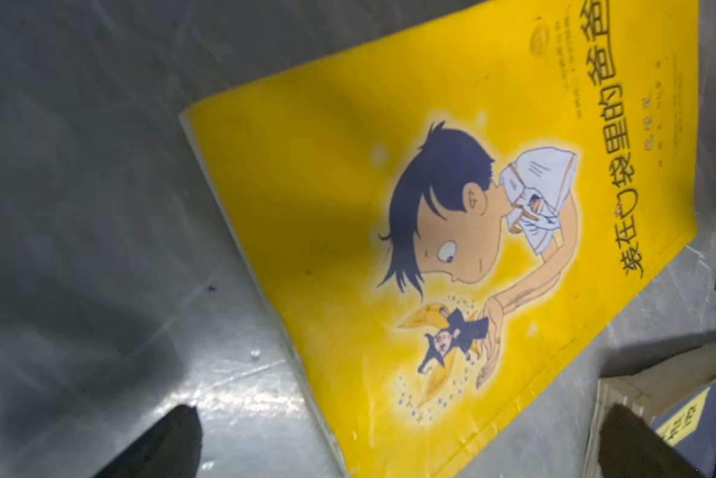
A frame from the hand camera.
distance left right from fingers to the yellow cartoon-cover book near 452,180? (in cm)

About 1.6 cm right.

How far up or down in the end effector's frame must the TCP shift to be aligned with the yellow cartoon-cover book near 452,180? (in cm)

Go 3.7 cm up.

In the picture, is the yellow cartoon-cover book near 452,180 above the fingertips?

Yes.

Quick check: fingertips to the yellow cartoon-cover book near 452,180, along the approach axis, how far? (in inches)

2.0 in.

